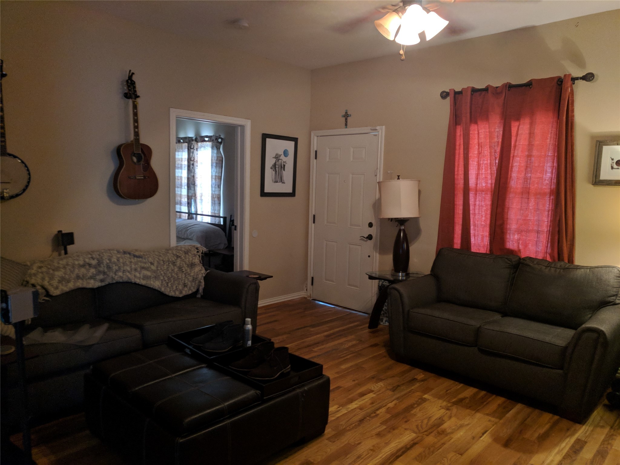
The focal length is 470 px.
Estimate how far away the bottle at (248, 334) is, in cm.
308.7
